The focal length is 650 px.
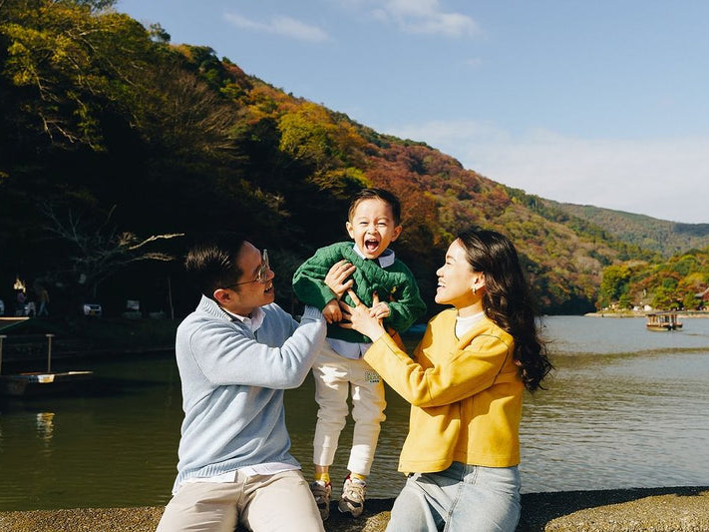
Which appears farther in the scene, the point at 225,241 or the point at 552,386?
the point at 552,386

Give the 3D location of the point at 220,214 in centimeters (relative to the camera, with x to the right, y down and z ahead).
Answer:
(-561, -218, 2725)

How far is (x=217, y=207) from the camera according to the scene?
2704 centimetres

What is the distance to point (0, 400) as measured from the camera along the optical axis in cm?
1275

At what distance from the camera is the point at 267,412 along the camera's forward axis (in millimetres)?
2217

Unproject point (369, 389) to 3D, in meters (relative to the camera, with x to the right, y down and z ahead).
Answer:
(0.06, 0.53, 2.77)

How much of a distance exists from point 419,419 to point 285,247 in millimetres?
32884

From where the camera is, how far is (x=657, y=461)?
9.62m

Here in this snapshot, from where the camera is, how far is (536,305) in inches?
92.8

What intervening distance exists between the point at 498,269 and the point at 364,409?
2.87 feet

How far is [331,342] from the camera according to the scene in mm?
2766

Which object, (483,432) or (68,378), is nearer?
(483,432)

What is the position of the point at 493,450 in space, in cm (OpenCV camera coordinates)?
(45, 60, 213)

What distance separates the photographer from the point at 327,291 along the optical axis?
253cm

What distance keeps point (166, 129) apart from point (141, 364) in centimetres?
1343

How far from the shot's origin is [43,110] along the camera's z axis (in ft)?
65.5

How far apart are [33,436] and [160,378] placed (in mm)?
6394

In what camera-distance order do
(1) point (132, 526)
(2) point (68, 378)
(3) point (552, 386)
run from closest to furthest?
(1) point (132, 526) < (2) point (68, 378) < (3) point (552, 386)

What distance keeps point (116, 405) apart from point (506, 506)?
11906 mm

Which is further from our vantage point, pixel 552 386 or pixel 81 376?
pixel 552 386

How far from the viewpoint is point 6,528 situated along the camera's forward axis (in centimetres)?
203

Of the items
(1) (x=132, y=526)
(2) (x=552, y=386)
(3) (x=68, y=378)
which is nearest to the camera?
(1) (x=132, y=526)

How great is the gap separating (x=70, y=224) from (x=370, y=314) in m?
20.9
